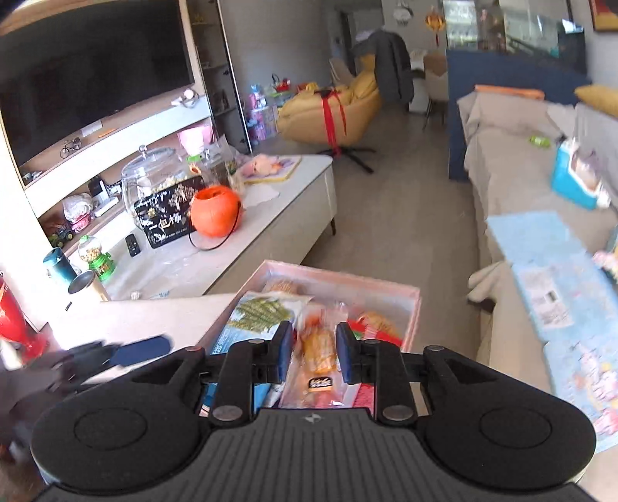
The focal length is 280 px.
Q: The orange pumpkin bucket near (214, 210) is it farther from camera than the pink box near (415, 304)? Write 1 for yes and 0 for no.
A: 1
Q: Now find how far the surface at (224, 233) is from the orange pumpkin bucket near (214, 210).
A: around 0.073 metres
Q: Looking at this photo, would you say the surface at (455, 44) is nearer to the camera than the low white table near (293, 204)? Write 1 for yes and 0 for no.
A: 0
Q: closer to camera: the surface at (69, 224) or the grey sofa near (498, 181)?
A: the grey sofa near (498, 181)
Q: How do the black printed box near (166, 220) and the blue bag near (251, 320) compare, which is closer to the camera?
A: the blue bag
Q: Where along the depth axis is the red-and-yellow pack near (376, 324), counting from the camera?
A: around 0.271 metres
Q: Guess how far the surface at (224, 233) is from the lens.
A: around 0.765 metres
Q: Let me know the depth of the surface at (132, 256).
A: around 0.813 metres
